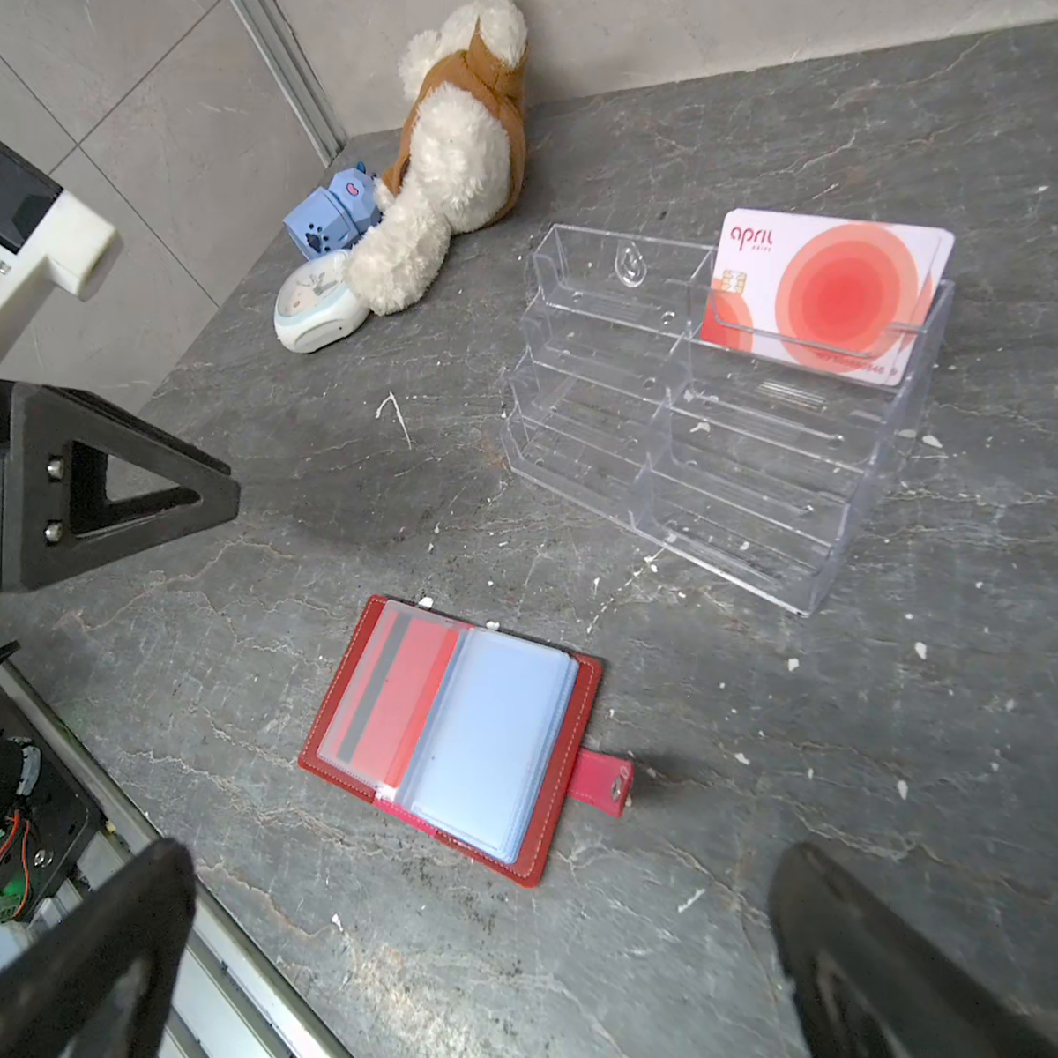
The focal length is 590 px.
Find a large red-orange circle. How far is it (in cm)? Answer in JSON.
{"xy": [848, 280], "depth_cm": 24.3}
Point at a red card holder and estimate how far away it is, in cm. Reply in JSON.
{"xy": [377, 725], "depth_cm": 33.7}
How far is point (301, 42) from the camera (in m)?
0.761
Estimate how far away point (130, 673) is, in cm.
45.8
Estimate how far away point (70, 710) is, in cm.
46.7
